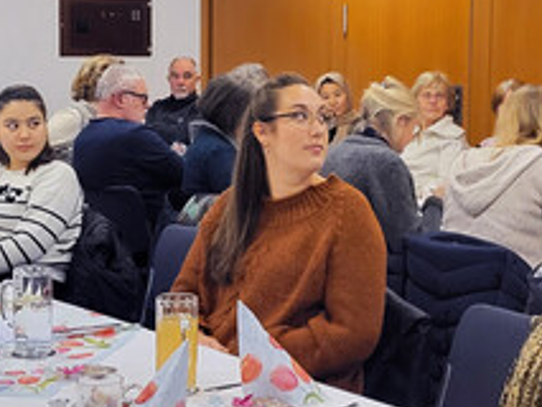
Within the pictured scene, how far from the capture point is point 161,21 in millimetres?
8836

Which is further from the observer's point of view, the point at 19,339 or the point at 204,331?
the point at 204,331

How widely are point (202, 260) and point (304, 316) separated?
0.37m

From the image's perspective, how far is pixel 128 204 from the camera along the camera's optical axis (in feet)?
16.9

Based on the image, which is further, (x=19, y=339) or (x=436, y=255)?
(x=436, y=255)

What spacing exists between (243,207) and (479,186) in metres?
1.21

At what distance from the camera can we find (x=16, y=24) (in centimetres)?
818

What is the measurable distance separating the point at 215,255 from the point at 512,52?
4.55 meters

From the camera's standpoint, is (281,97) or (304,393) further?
(281,97)

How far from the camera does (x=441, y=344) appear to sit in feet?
10.7

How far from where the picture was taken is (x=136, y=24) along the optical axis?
8648 mm

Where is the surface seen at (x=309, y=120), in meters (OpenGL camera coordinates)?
(0.09, 0.20, -3.08)

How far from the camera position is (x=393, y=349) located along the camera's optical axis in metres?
3.02

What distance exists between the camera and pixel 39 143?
4046 millimetres

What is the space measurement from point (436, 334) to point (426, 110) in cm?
384

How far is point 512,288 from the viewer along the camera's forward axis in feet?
10.7

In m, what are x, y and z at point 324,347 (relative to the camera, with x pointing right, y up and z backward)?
(0.12, -0.33, -2.86)

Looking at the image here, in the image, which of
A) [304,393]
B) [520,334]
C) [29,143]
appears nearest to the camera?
[304,393]

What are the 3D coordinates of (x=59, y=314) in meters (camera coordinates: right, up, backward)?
(-0.51, -0.27, -3.08)

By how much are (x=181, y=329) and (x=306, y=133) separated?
34.2 inches

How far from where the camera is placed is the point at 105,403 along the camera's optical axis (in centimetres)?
206

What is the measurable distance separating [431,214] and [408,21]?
2.72 m

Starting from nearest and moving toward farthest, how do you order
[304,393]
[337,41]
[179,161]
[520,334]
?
[304,393] → [520,334] → [179,161] → [337,41]
